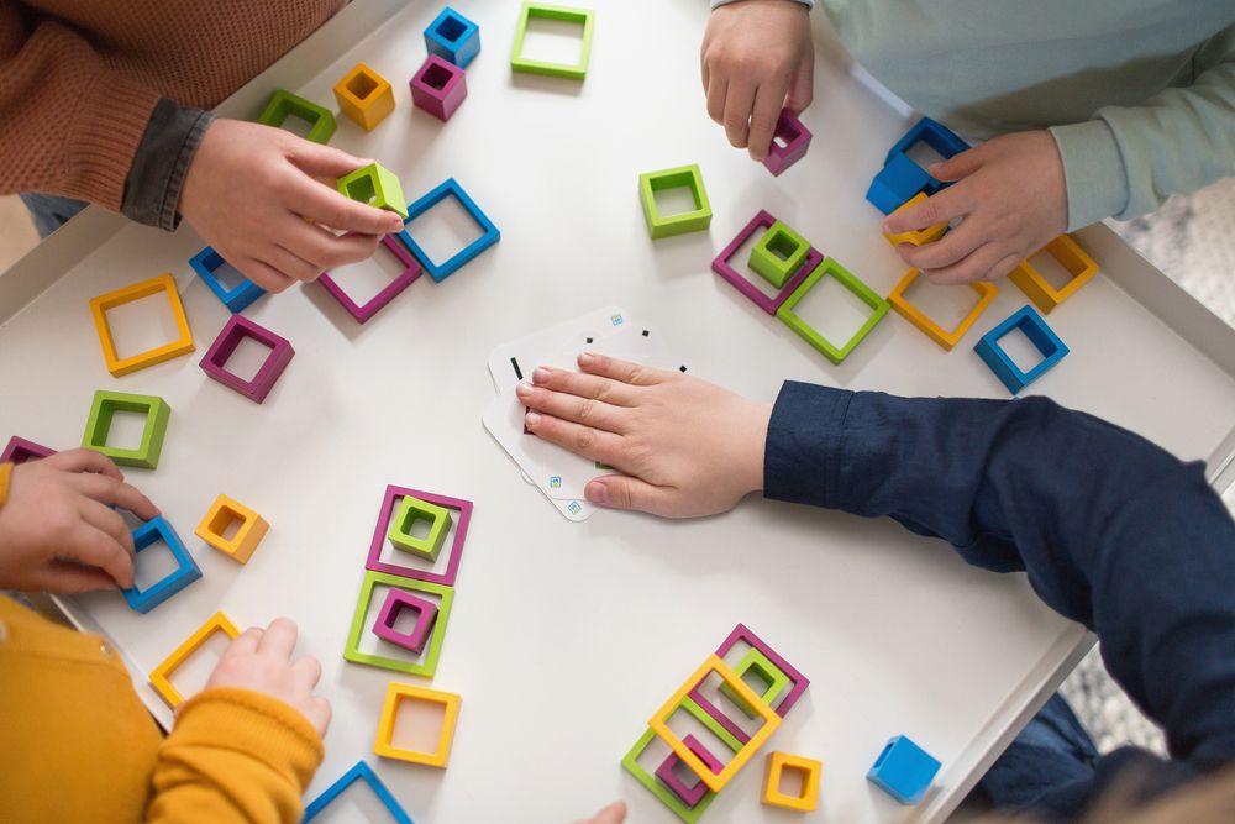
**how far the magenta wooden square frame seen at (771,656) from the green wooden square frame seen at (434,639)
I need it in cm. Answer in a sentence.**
They're about 17.1 cm apart.

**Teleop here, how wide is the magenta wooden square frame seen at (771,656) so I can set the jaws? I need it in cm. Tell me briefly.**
About 4.8 cm.

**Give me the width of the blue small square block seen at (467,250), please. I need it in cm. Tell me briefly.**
Maybe 5.5 cm.

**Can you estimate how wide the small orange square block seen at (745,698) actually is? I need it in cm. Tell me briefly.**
The small orange square block seen at (745,698): about 5.7 cm.

